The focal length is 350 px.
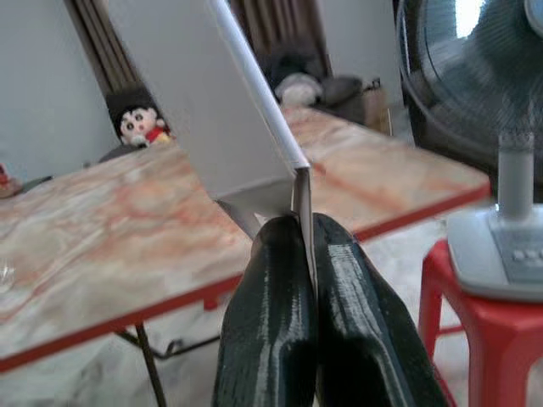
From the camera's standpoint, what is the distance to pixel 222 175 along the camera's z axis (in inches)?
3.67

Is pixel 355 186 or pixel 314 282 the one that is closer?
pixel 314 282

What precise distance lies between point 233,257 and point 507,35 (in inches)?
16.59

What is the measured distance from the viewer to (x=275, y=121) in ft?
0.268

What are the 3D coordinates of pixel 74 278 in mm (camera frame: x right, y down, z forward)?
(-242, 91, 415)

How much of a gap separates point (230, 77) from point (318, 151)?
524mm

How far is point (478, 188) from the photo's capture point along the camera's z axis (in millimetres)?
359

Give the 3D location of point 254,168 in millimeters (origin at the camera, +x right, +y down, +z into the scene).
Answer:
(-5, -9, 86)

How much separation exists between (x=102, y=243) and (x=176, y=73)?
0.467 m

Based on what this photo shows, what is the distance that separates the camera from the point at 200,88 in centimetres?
8.4

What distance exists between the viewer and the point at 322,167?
20.46 inches

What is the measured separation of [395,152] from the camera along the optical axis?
504 millimetres

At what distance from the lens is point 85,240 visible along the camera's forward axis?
51.6 cm

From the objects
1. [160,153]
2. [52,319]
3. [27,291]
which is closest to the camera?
[52,319]

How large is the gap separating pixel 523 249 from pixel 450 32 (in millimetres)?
402

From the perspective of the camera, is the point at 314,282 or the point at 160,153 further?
the point at 160,153

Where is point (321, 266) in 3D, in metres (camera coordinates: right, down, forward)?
(0.009, 0.013, 0.069)

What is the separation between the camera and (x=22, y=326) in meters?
0.354

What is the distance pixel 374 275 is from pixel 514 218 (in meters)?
0.728

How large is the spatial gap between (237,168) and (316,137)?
0.601m

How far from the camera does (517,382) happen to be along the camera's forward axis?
22.05 inches

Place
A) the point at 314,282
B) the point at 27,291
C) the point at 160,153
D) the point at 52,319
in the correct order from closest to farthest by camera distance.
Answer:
the point at 314,282, the point at 52,319, the point at 27,291, the point at 160,153

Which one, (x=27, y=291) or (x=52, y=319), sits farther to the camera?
(x=27, y=291)
